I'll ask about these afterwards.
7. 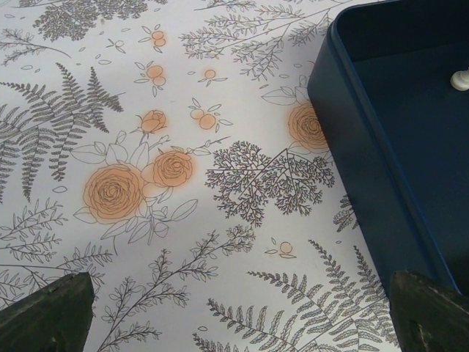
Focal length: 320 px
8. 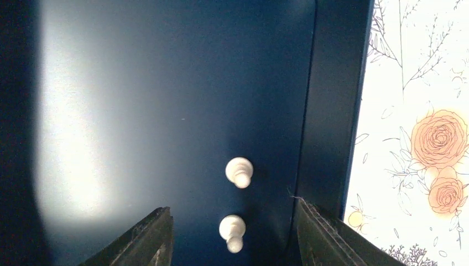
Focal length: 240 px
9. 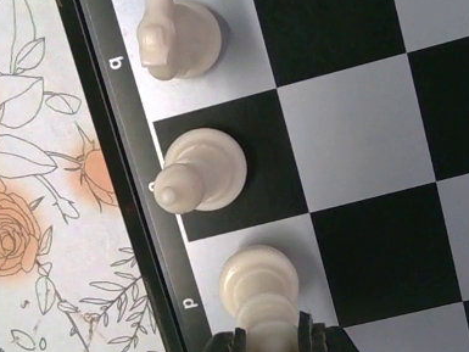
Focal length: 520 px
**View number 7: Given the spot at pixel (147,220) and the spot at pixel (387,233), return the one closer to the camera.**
the spot at pixel (387,233)

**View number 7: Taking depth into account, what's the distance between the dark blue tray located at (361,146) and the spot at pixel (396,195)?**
approximately 3.5 centimetres

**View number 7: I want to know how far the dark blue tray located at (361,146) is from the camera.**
approximately 17.8 centimetres

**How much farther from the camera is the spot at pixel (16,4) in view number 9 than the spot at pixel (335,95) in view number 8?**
4.2 centimetres

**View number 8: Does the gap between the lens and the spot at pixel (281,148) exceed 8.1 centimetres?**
yes

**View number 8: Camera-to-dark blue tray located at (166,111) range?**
approximately 13.7 centimetres

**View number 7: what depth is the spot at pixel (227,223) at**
approximately 20.2 centimetres

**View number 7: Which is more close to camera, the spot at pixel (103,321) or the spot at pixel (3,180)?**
the spot at pixel (103,321)

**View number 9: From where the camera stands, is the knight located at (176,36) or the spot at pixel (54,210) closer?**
the knight located at (176,36)

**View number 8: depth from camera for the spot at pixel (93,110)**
approximately 13.3 centimetres

